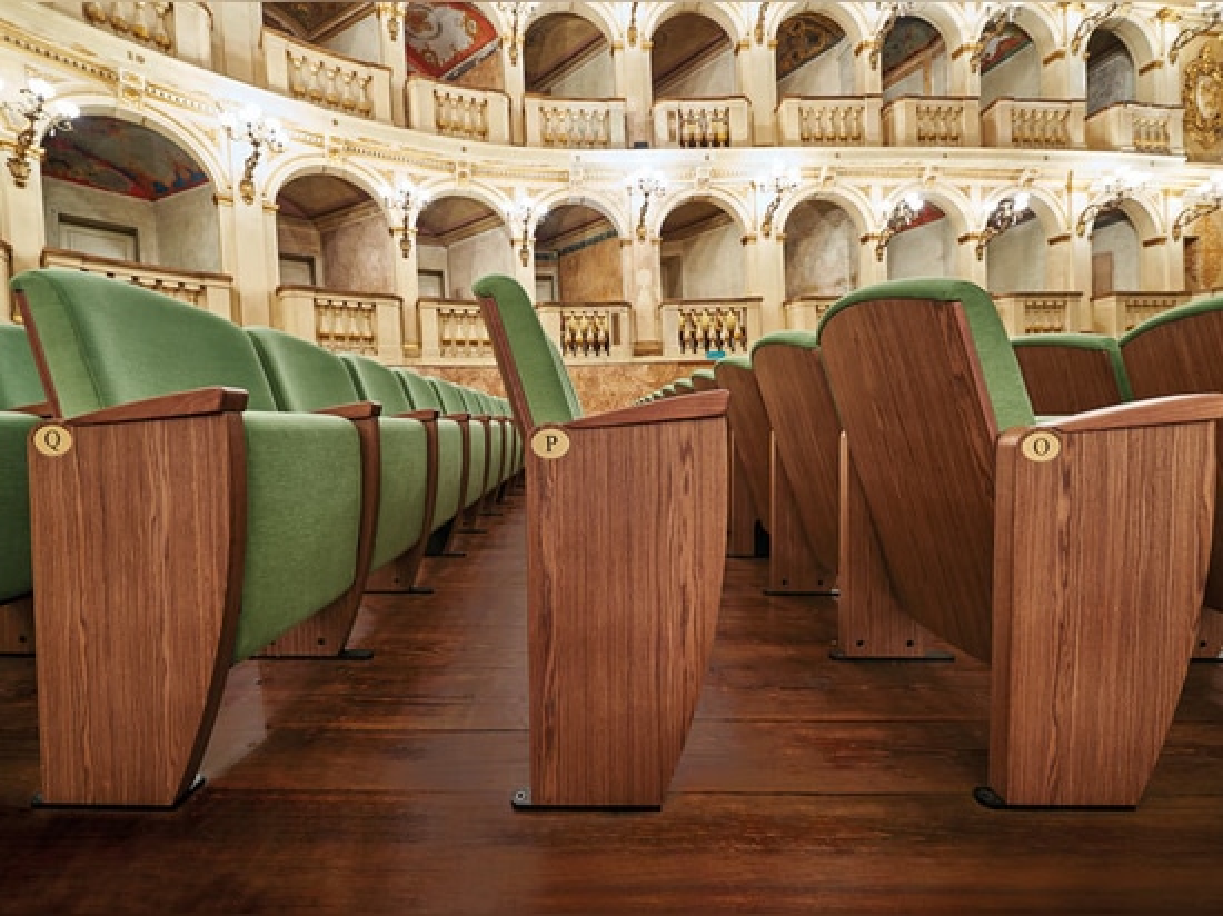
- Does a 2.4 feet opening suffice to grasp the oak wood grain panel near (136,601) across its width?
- Yes.
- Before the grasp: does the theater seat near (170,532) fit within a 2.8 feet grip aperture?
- Yes.
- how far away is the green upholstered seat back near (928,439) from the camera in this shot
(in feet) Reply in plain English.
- Looks like 4.7 feet.
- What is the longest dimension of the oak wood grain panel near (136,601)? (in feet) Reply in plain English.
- 2.0 feet.
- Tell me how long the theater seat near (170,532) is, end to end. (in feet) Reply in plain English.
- It's about 2.6 feet long.
